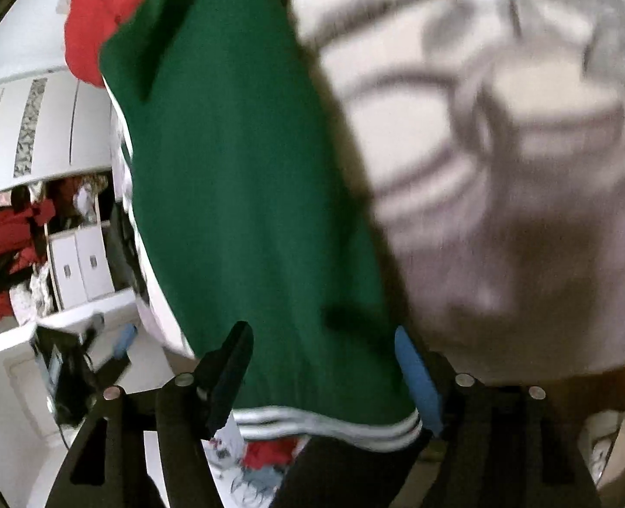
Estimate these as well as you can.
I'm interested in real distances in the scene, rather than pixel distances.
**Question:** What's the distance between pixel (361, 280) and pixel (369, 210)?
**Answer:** About 6.0 centimeters.

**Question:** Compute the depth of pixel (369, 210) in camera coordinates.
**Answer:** Estimated at 21.8 centimeters.

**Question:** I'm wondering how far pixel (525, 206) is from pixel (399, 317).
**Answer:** Around 14.5 centimeters.

